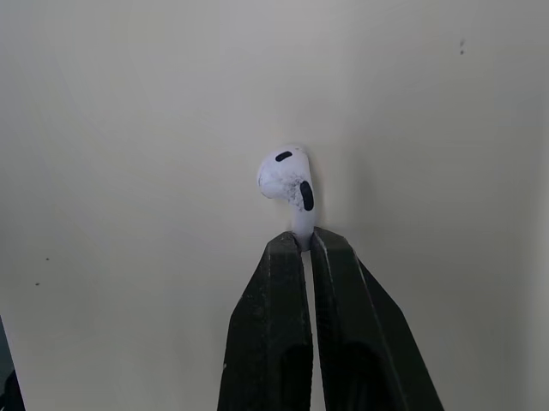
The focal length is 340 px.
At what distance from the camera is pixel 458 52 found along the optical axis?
0.083 metres

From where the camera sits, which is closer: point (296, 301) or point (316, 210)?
point (296, 301)

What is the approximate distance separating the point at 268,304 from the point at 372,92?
0.062 meters

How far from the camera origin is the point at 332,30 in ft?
0.285

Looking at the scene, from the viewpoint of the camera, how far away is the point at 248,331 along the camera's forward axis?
0.062m

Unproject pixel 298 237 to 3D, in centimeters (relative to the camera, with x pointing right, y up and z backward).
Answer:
(0.7, -0.8, -9.0)

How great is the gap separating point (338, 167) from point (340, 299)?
43 mm

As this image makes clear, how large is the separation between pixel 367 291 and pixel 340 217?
0.035 m

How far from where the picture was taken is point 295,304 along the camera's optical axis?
6.5cm

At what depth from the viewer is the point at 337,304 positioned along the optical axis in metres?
0.065

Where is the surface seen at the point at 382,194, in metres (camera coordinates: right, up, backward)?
(0.032, 0.004, -0.096)

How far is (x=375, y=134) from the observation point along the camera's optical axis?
3.63 inches

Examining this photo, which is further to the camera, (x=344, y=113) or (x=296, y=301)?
(x=344, y=113)

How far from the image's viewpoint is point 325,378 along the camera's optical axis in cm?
6.9

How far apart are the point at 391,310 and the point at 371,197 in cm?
3.9

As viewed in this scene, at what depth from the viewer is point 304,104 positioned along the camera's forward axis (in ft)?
0.307

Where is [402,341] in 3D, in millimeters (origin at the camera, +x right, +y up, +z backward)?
(24, -25, -61)

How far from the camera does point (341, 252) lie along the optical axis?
78 mm

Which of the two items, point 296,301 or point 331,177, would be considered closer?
point 296,301
